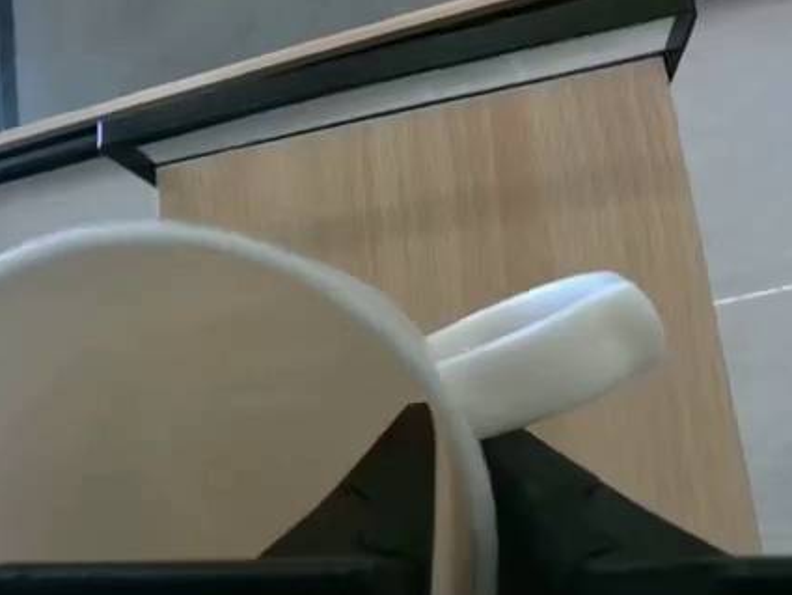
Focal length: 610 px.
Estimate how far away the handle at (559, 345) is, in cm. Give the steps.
Actual span ≈ 3.3 cm
Edges: (452, 390), (653, 306)
Apparent span = √((653 - 452)² + (390 - 306)²) = 218 px
Distance = focal length × actual span / apparent span = 610 × 3.3 / 218 = 9.2 cm
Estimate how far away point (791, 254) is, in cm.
32.9
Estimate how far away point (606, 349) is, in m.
0.090
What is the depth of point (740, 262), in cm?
33.3
